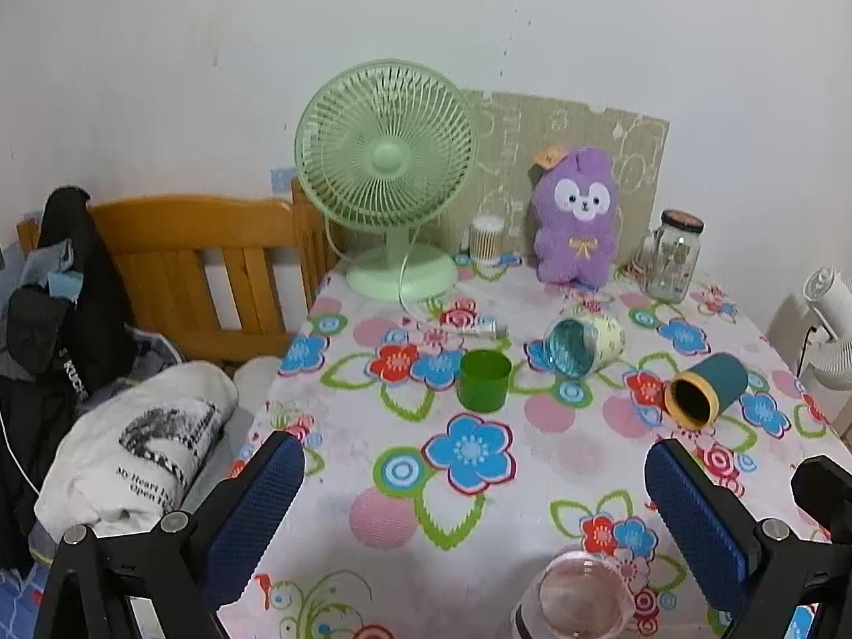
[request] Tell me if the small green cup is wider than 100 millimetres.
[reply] no
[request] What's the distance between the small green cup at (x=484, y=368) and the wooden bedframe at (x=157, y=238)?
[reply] approximately 697 millimetres
